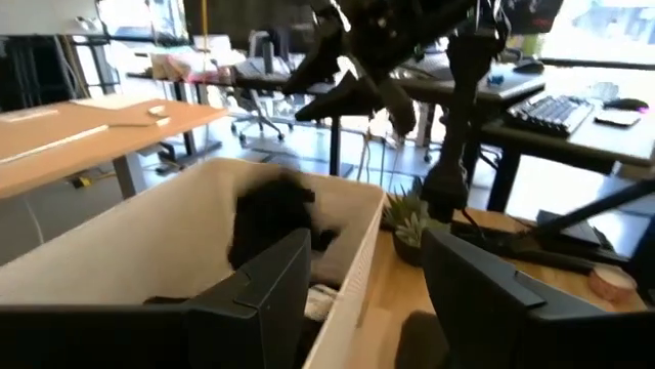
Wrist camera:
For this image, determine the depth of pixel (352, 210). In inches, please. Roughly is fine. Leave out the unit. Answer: 20
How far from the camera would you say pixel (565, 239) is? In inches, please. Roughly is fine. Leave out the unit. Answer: 28
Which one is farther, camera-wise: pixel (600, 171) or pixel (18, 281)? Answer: pixel (600, 171)
